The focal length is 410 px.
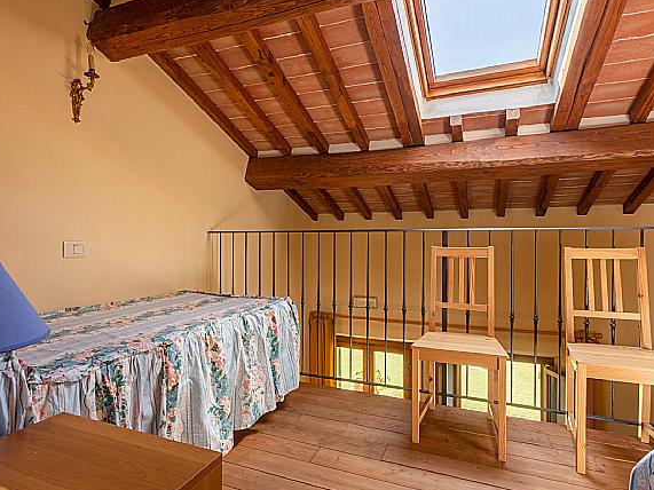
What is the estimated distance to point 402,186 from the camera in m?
4.45

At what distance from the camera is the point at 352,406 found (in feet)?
8.90

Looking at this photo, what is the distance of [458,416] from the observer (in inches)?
104

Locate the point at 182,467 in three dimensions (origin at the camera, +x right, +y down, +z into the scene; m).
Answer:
(-0.32, 0.50, 0.90)

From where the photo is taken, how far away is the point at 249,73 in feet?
9.92

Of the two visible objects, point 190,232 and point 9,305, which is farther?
point 190,232

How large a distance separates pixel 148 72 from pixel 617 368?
3.31m

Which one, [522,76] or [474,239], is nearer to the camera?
[522,76]

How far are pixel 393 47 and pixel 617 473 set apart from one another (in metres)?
2.58

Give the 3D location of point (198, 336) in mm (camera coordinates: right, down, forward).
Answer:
(-594, 420, 1876)

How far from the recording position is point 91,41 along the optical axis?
2452 mm

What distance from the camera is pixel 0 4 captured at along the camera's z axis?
2.00 m

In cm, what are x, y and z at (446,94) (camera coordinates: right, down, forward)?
(93, -118, 332)

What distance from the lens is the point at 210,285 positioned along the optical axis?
3.64 m

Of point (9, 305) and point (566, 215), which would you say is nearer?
point (9, 305)

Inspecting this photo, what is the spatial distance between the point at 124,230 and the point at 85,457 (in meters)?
2.06

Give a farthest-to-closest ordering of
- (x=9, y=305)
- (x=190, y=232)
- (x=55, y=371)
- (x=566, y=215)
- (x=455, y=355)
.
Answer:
(x=566, y=215) > (x=190, y=232) > (x=455, y=355) > (x=55, y=371) > (x=9, y=305)

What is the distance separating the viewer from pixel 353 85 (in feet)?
10.1

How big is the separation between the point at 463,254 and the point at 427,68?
4.97 feet

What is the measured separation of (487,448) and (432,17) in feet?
9.03

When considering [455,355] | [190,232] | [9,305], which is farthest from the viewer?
[190,232]

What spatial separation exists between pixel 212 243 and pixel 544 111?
2865mm

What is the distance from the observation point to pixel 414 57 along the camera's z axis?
3006 millimetres
